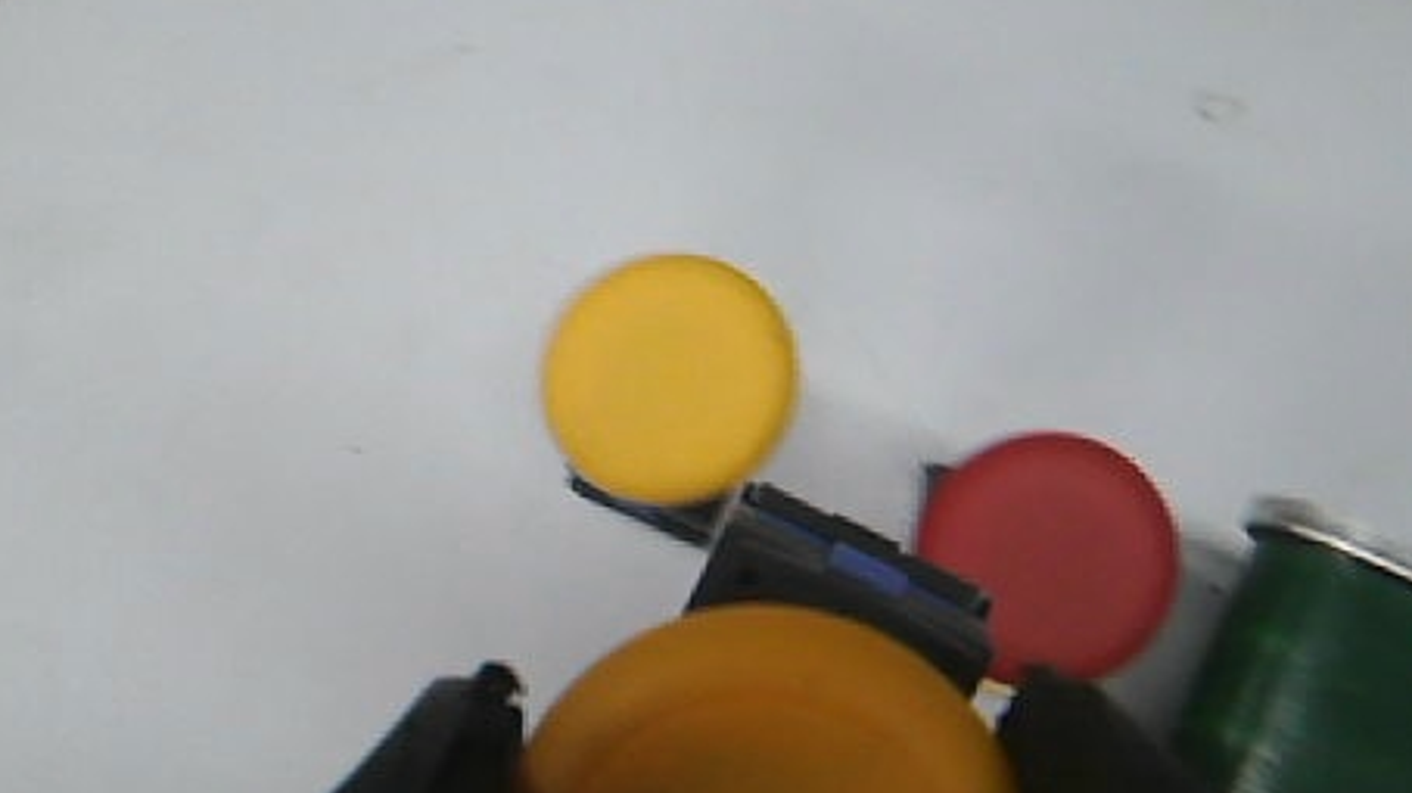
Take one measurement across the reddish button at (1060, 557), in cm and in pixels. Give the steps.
True size: about 3.6 cm
Edges: (991, 445), (1123, 659)
Apparent size = sqrt((1123 - 991)^2 + (659 - 445)^2) = 251 px
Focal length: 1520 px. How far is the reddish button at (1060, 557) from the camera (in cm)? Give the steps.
Depth = focal length * true size / apparent size = 1520 * 3.6 / 251 = 21.8 cm
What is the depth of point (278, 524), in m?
0.294
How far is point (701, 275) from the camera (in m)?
0.223
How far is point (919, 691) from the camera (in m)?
0.116
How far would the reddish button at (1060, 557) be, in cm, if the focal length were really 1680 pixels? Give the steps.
Depth = focal length * true size / apparent size = 1680 * 3.6 / 251 = 24.1 cm
